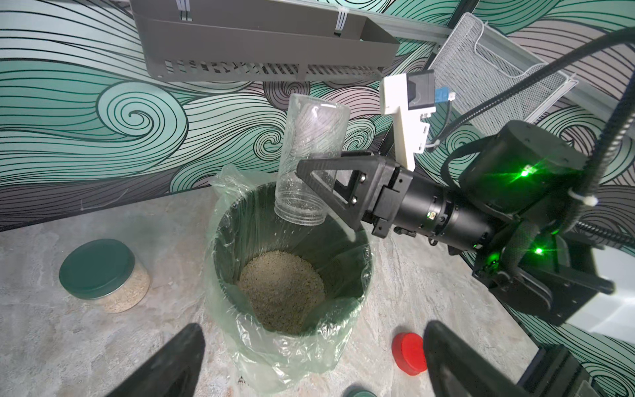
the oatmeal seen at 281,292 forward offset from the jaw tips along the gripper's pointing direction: 0.250 metres
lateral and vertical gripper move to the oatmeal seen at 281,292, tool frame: 0.061 metres to the left; 0.253 metres down
